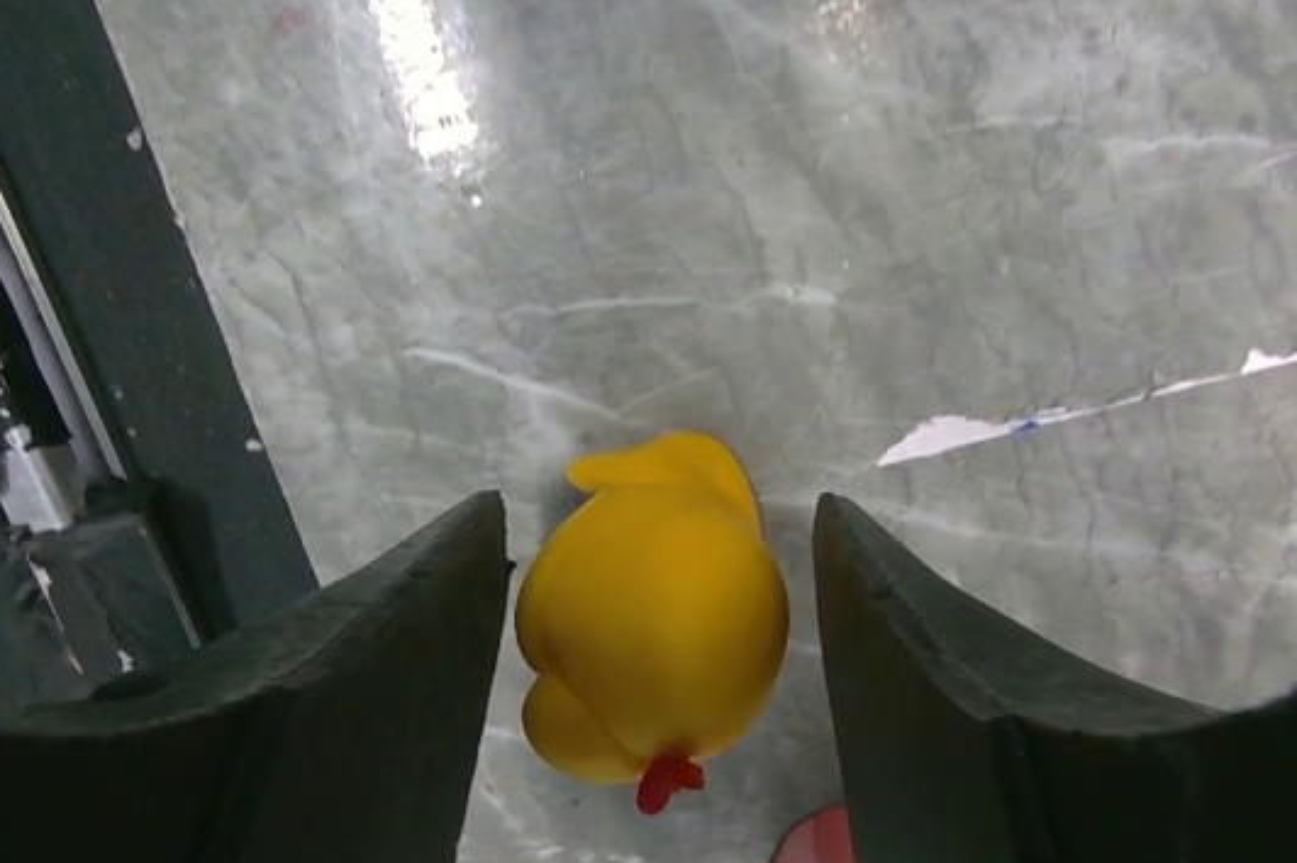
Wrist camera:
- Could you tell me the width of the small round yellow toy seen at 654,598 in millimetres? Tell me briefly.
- 36 millimeters, roughly.
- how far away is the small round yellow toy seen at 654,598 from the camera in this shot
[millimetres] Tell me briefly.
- That's 123 millimeters.
